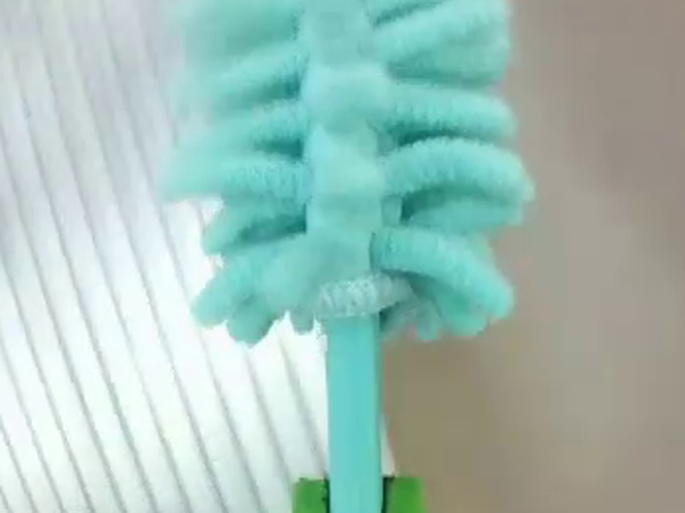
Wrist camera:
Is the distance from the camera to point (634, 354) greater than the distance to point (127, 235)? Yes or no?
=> no
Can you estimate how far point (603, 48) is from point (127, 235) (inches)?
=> 14.6 inches
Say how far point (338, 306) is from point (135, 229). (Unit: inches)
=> 17.9 inches
